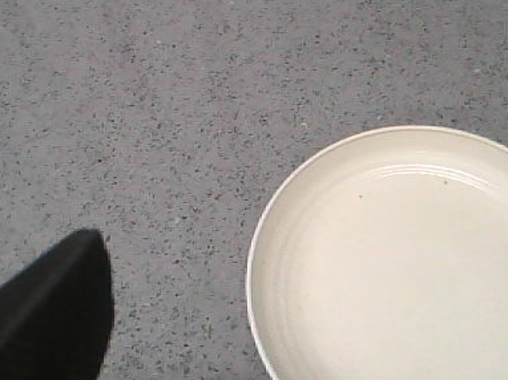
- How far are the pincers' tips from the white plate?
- About 27.3 centimetres
